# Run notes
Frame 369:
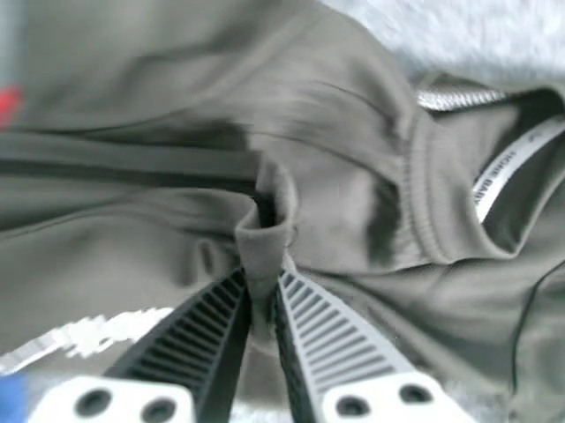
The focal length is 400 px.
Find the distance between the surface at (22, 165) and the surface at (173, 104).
Straight line: 0.063 m.
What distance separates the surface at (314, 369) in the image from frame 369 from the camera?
Close to 0.084 m.
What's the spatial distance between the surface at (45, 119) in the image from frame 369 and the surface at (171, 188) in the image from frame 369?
Just about 0.053 m.
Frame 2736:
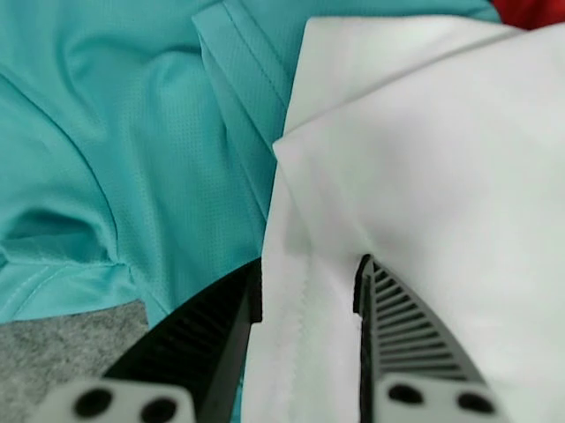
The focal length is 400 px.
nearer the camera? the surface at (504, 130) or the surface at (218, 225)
The surface at (504, 130), by the look of it.
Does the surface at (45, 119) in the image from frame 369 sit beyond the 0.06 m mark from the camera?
yes
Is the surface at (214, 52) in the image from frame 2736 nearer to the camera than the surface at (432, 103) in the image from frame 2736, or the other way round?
That would be the surface at (432, 103) in the image from frame 2736.
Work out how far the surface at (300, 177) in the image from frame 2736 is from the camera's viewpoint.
It's 0.152 m away.
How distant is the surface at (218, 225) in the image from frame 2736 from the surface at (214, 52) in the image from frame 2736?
Straight line: 0.070 m.
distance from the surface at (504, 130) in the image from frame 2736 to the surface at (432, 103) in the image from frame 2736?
That's roughly 0.025 m.
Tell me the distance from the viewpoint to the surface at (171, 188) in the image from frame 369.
The depth is 0.153 m.
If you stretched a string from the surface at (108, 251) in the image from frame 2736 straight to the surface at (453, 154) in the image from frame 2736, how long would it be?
Estimated: 0.136 m.
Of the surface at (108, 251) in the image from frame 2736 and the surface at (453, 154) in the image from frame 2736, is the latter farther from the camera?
no
